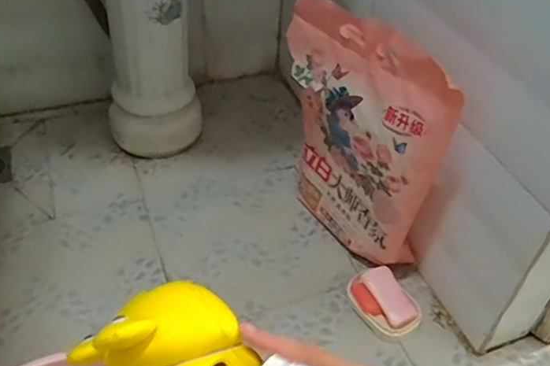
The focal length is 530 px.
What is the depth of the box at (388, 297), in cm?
83.3
